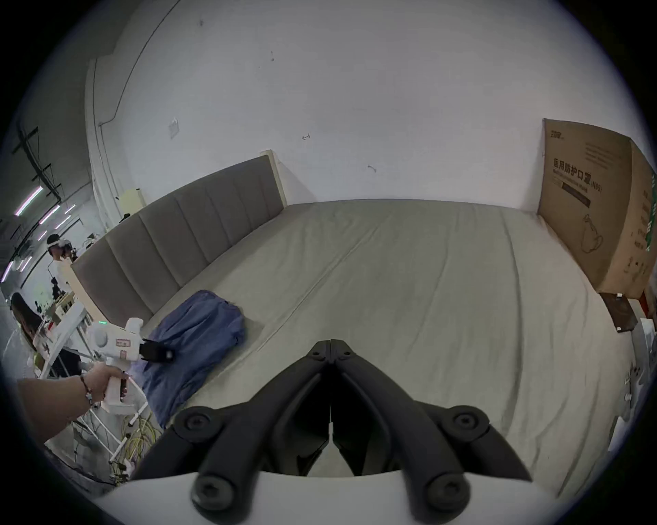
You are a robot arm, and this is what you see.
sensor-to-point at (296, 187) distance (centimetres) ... 114.7
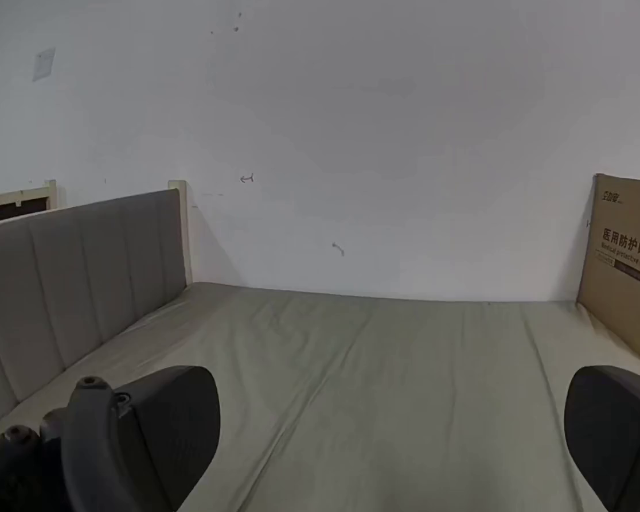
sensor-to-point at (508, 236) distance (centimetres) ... 99.0
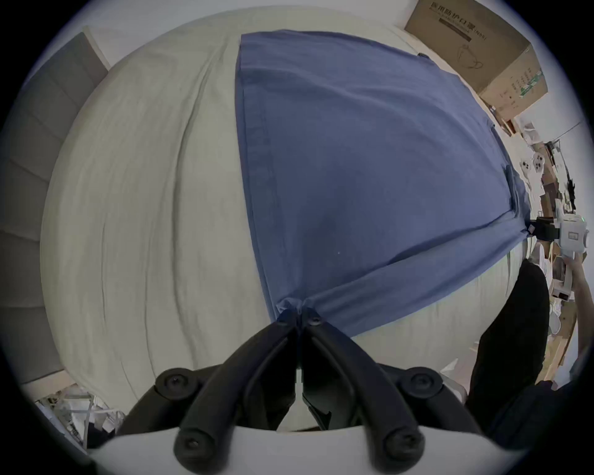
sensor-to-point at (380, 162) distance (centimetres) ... 13.8
